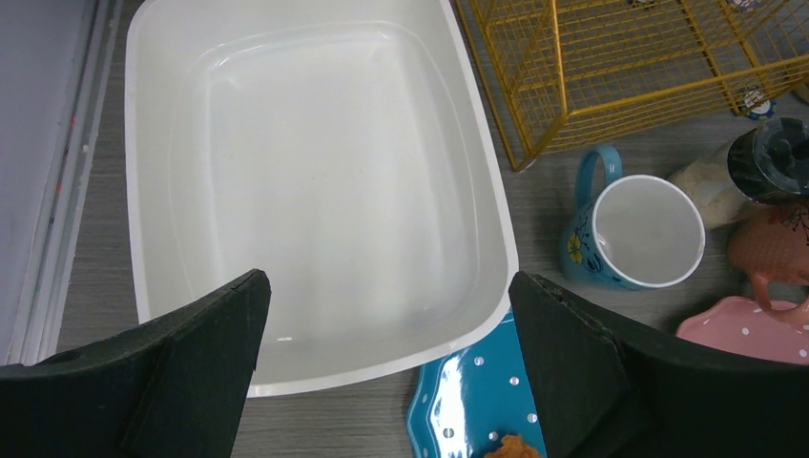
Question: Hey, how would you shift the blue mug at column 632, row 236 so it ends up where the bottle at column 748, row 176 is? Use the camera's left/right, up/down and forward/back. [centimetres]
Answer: right by 6.4 cm; up by 4.5 cm; back by 4.2 cm

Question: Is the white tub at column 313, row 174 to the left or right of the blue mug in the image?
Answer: left

